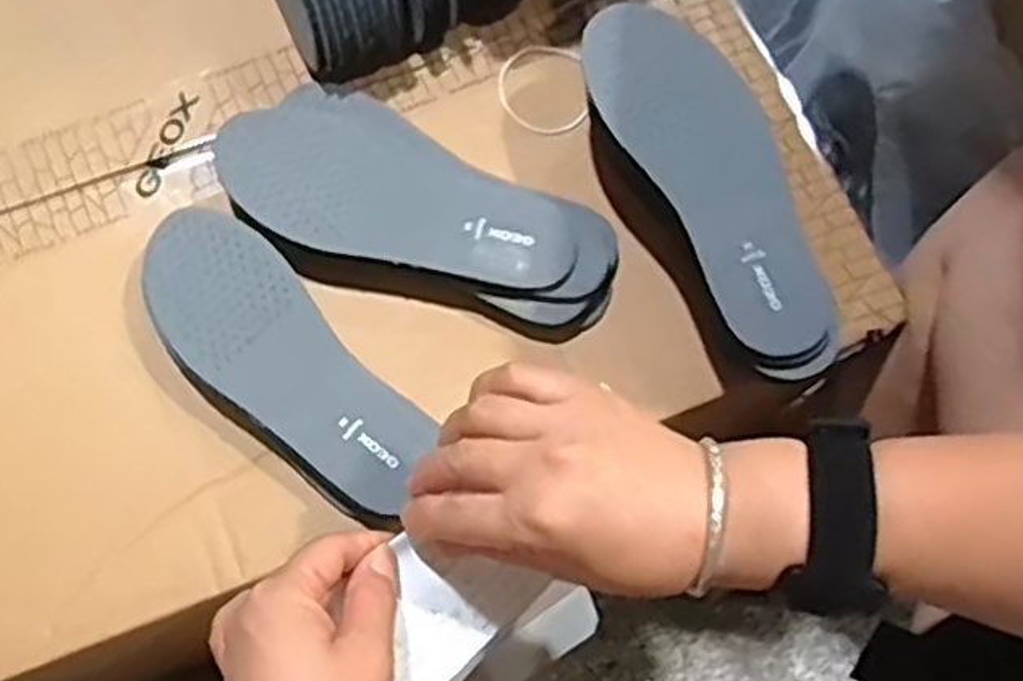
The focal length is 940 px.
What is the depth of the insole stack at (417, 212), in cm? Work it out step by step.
Edge pixels: (221, 127), (600, 316)
Actual size ~ 22.2 cm
Apparent size = sqrt((600 - 221)**2 + (316 - 127)**2) = 424 px
Distance = focal length * actual size / apparent size = 940 * 22.2 / 424 = 49.2 cm
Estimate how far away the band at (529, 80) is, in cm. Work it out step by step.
Edge pixels: (542, 46), (542, 137)
Actual size ~ 5.1 cm
Apparent size = 137 - 46 = 91 px
Distance = focal length * actual size / apparent size = 940 * 5.1 / 91 = 52.7 cm
